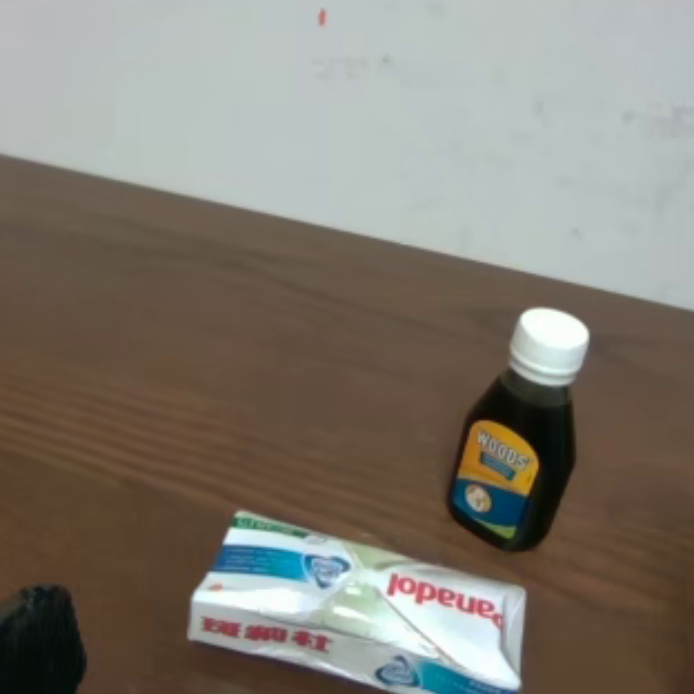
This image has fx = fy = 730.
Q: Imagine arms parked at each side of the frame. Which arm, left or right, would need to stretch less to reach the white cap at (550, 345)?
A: right
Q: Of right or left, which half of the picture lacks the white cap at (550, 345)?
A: left
